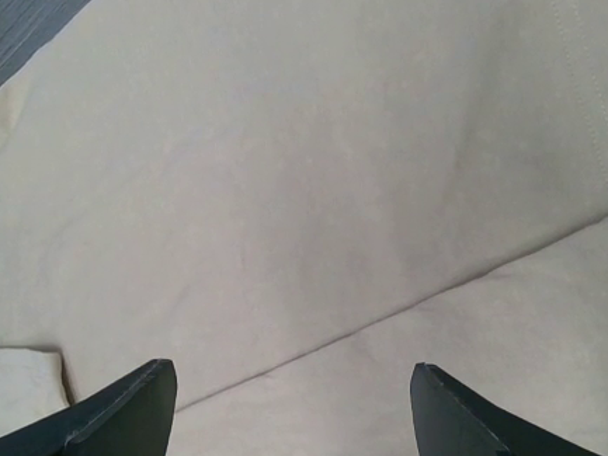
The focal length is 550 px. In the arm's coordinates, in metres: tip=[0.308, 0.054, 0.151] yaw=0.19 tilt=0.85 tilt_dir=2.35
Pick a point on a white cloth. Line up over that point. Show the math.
White cloth: pixel (243, 173)
Spot straight below the gripper: (445, 297)
Offset right in the image ~ -0.116 m
Offset up in the image ~ 0.058 m
Image right, in the arm's axes = (cos(yaw), sin(yaw)) = (cos(0.19), sin(0.19)) = (0.982, 0.189)
Image up, in the arm's axes = (-sin(yaw), cos(yaw)) = (-0.189, 0.982)
Move = offset right * image right + offset up * image up = -0.116 * (0.982, 0.189) + 0.058 * (-0.189, 0.982) = (-0.125, 0.035) m
New position = tip + move = (0.308, 0.054) + (-0.125, 0.035) = (0.183, 0.089) m
Distance to move = sqrt((-0.125)**2 + 0.035**2) = 0.130 m
Lined up to begin with (within 0.02 m)? 0.130 >= 0.02, so no
